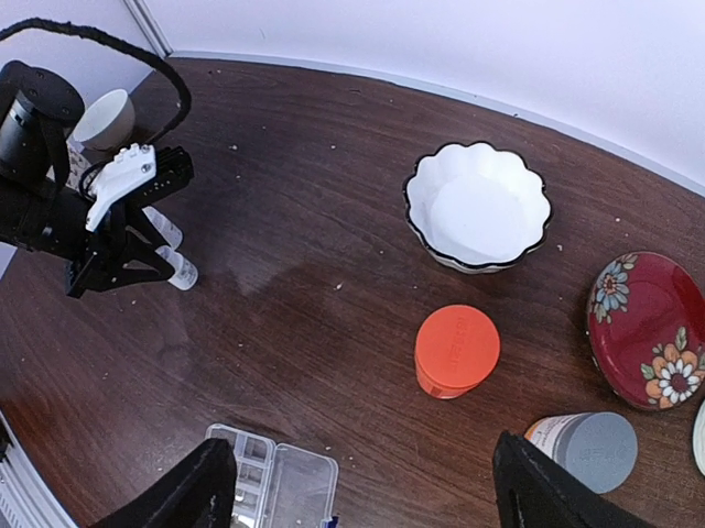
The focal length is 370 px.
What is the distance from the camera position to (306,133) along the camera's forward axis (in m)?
0.454

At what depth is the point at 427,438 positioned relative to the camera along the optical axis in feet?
0.948

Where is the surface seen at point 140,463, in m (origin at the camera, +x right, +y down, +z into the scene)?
(-0.229, 0.213, 0.307)

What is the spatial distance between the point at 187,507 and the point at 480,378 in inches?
7.08

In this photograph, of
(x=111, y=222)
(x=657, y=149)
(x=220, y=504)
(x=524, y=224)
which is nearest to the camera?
(x=220, y=504)

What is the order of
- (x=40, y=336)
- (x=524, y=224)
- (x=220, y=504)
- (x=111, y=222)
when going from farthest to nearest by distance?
(x=40, y=336)
(x=524, y=224)
(x=111, y=222)
(x=220, y=504)

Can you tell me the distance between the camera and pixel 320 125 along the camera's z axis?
45.6cm

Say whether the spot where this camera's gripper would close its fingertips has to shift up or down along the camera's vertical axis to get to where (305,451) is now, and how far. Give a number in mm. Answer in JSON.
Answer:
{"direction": "down", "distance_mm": 109}

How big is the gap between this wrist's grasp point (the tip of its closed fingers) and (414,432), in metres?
0.225

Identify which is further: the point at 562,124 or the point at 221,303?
the point at 562,124

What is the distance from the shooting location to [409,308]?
1.116 feet

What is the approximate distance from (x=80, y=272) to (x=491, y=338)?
302 mm

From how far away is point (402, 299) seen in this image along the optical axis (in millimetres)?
344

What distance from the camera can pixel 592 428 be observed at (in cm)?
17.8

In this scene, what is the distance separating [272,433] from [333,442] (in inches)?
2.22

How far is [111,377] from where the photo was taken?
35.3 cm

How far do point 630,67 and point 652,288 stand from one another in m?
0.241

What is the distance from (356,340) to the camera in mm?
335

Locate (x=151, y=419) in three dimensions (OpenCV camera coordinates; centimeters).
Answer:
(-21.7, 16.6, 32.7)

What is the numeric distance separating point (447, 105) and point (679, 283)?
0.347 meters

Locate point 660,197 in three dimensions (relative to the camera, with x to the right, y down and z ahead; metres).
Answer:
(0.365, -0.077, 0.344)

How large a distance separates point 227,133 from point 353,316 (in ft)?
1.052

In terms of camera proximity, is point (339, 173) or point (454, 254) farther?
point (339, 173)

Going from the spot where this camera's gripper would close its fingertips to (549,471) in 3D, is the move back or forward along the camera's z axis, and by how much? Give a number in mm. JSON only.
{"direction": "back", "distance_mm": 24}

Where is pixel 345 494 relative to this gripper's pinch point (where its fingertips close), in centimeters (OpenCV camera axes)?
(-1.3, 14.5, 18.5)

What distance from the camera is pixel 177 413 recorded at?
32.7 centimetres

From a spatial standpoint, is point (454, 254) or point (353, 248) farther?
point (353, 248)
